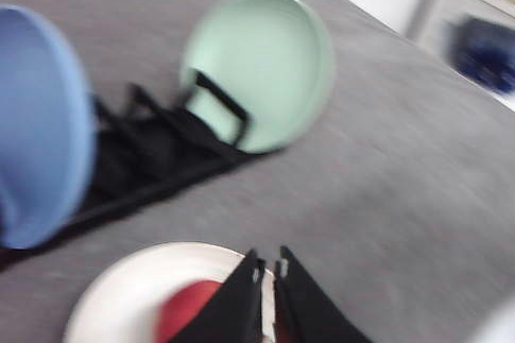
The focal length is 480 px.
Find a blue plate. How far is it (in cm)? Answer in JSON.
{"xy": [19, 115], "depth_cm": 43.8}
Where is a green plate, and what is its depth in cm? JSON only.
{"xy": [262, 46], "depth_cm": 62.4}
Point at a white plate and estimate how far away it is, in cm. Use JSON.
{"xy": [112, 322], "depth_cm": 39.9}
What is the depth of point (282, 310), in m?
0.094
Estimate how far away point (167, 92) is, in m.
0.676
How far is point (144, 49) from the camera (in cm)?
74.1
